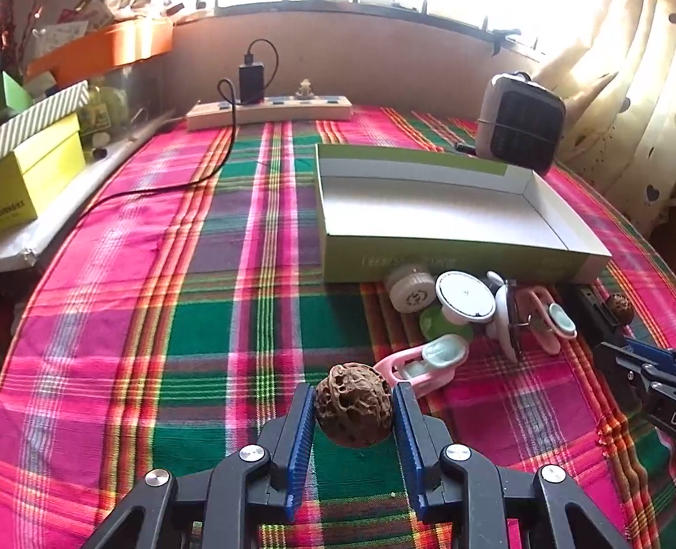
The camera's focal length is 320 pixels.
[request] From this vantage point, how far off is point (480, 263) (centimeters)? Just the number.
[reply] 18.9
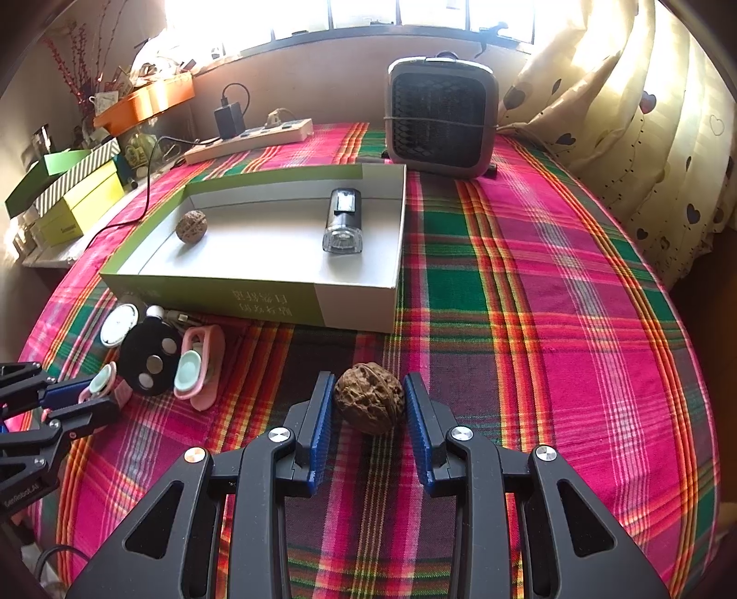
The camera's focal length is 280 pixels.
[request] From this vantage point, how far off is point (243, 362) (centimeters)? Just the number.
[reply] 14.6
